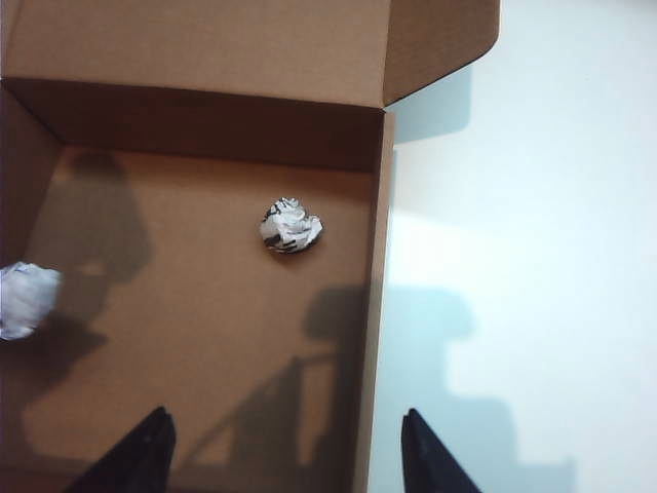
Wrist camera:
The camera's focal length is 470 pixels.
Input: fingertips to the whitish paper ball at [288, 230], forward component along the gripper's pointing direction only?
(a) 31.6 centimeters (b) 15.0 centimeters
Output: (b) 15.0 centimeters
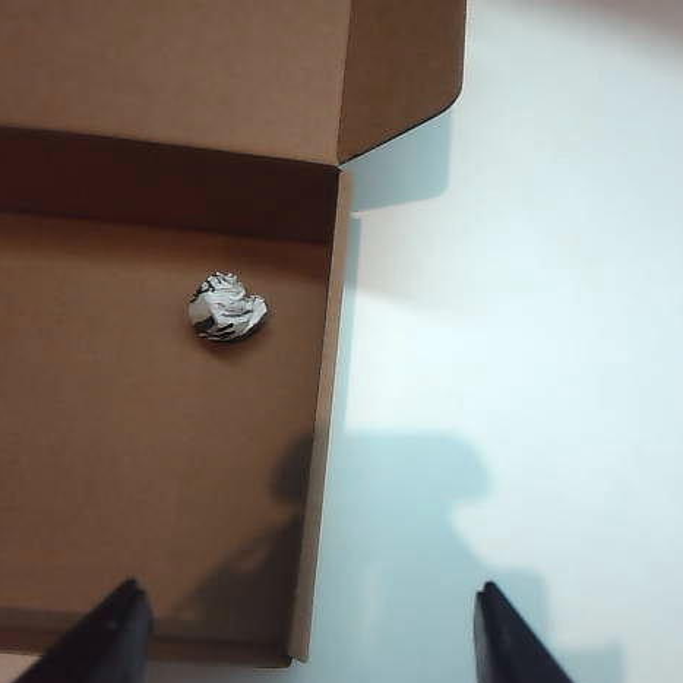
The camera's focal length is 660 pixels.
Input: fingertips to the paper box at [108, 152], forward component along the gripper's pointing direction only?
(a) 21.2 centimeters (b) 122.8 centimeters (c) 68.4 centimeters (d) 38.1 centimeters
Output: (a) 21.2 centimeters
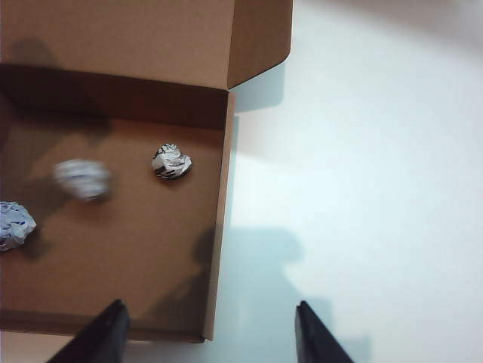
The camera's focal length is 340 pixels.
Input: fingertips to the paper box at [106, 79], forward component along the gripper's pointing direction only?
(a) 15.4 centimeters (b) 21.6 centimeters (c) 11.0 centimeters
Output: (b) 21.6 centimeters
